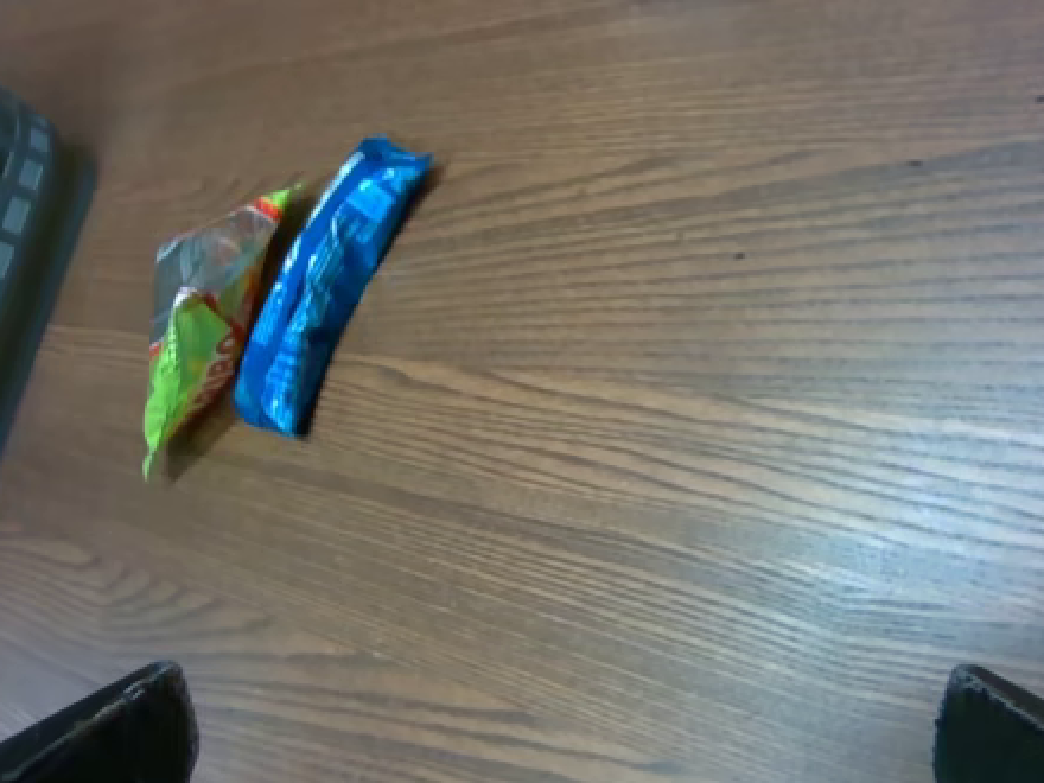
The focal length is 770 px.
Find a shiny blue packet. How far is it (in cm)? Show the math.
Position in the image: (342, 240)
Edges: (259, 425), (388, 142)
Size in the image = sqrt((388 - 259)^2 + (425 - 142)^2) = 311 px
Physical size ≈ 18.7 cm
Depth = focal length * physical size / size in the image = 770 * 18.7 / 311 = 46.3 cm
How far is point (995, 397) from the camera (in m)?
0.30
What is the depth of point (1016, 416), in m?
0.30
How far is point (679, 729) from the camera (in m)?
0.33
